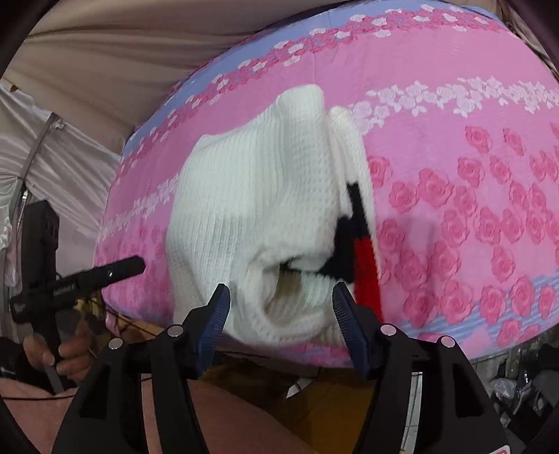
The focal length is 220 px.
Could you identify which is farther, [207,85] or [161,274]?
[207,85]

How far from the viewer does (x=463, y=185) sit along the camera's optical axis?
16.0 cm

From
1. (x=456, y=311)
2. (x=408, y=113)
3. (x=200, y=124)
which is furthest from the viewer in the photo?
(x=200, y=124)

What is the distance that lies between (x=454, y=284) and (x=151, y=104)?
107.5 centimetres

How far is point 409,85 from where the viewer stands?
0.204m

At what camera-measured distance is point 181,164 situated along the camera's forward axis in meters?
0.408

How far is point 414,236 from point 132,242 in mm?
570

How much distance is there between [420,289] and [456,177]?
125mm

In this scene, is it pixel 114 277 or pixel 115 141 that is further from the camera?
pixel 115 141

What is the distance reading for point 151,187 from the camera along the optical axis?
46.0 cm

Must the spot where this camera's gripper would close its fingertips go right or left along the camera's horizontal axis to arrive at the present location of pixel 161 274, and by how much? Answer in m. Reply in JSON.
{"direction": "left", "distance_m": 0.220}

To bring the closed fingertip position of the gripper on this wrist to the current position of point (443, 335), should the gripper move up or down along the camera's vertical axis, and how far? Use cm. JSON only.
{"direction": "down", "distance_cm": 5.2}

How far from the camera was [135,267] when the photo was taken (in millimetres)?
175

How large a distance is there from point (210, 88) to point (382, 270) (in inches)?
22.35

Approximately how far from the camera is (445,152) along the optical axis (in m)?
0.175

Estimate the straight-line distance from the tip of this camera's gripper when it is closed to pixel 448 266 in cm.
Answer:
15.5

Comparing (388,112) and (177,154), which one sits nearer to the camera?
(388,112)

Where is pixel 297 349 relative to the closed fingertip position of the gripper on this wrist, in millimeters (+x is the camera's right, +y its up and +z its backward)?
(17, -85, -80)

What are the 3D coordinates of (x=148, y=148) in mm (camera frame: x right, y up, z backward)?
(-424, 282, -562)

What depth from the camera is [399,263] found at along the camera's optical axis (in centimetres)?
18.0

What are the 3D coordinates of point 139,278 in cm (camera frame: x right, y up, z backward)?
(-30.6, -9.3, -39.3)

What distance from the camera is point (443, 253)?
6.28 inches

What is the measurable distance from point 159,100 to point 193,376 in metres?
1.000

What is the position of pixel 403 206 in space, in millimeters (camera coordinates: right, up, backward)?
(124, 30, -192)

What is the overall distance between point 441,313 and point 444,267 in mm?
42

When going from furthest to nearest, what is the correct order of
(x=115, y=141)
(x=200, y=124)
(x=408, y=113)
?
(x=115, y=141)
(x=200, y=124)
(x=408, y=113)

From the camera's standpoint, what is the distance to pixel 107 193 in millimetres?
698
